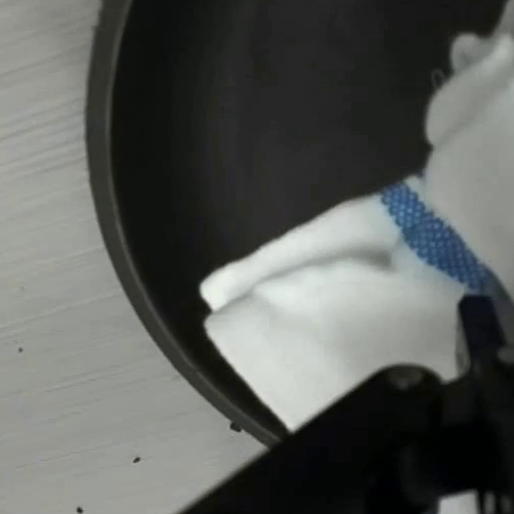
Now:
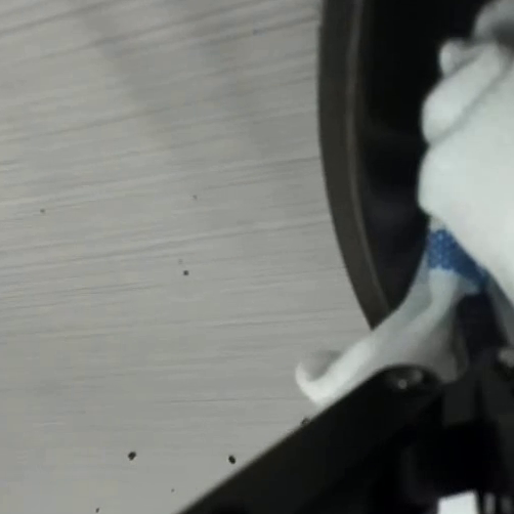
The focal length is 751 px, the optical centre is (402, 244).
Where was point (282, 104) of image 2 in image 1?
[74, 216]
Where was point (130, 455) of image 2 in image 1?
out of view
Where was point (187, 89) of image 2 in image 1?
[1, 213]
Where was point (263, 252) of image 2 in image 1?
[76, 326]
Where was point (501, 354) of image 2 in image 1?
on the gripper
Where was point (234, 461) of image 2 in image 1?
out of view
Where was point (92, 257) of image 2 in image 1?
out of view
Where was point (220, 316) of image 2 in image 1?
[48, 385]
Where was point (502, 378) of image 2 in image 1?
on the gripper
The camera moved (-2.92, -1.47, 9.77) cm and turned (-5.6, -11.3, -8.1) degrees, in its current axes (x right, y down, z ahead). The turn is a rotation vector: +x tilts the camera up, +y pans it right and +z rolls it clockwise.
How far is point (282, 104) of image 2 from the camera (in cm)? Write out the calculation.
Same point in image 1: (74, 216)
Lens distortion: small
Without the rotation = (74, 216) rotated by (5.6, 11.3, 8.1) degrees = (247, 112)
Disparity in x = 247 − 282 = -35 px
Pixels from centre = 247 − 402 = -155 px
Depth = (focal length × move right − pixels from centre × move ahead) ÷ disparity = (751 × (-2.92) − (-155) × 9.77) ÷ (-35) = (-2192.92 − (-1514.35)) ÷ (-35) = -678.57 ÷ (-35) = 19.4 cm
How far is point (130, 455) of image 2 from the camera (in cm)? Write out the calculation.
Same point in image 1: out of view, so can't triangulate
Depth by eye ≈ 36.2 cm
